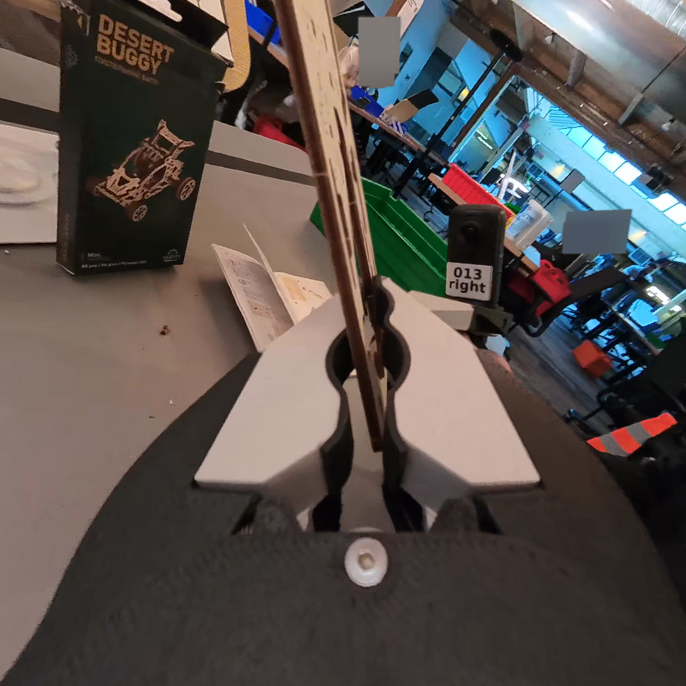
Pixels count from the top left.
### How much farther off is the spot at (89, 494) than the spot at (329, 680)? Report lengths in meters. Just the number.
0.161

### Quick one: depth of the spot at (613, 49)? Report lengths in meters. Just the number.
3.030

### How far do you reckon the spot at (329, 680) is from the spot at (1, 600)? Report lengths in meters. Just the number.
0.197

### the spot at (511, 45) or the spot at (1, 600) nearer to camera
spot at (1, 600)

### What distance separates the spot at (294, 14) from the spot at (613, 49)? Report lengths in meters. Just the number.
4.910

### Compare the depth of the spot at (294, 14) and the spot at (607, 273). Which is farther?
spot at (607, 273)

